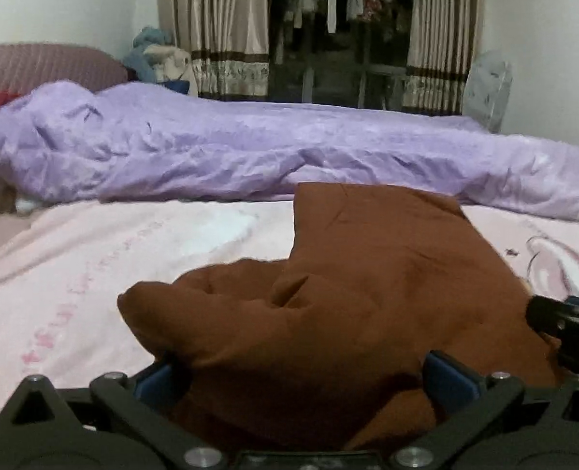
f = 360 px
Question: depth of point [273, 4]
Answer: 108.2 inches.

Question: Depth reading at the pink cartoon-print sheet at pixel [36, 290]?
Answer: Depth: 14.5 inches.

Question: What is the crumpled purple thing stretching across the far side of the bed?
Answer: It looks like a duvet or blanket.

Question: Point [354, 373]: less than 2.2 inches from camera?
Answer: no

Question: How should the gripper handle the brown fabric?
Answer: Pinch it firmly and lift it slowly.

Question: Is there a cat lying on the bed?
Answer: No, there is no cat on the bed.

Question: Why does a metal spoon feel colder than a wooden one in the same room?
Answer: Metal conducts heat away from your hand faster than wood does.

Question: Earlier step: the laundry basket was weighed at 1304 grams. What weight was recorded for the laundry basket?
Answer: 1304 grams.

Question: which one is more distant the crumpled purple duvet at pixel [253, 154] or point [414, 45]
Answer: Point [414, 45] lies farther out.

